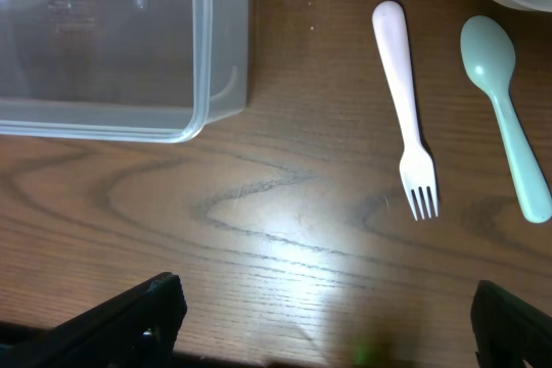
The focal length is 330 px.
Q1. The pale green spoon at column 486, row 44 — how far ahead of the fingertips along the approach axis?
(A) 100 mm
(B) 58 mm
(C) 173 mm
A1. C

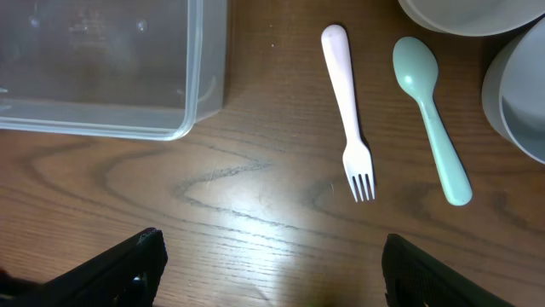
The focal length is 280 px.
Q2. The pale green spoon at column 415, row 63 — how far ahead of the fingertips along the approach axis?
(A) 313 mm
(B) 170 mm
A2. B

